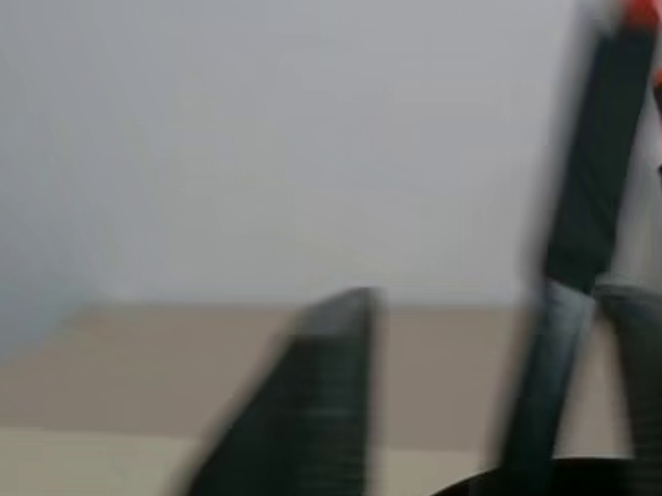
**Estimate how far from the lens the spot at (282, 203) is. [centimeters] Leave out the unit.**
58.1

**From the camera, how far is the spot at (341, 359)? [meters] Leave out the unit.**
0.082

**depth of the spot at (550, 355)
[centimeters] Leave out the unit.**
11.6

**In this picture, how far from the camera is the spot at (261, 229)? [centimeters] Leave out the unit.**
59.4

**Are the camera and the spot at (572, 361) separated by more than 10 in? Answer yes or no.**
No.

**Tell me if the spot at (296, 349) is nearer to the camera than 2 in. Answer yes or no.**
No.

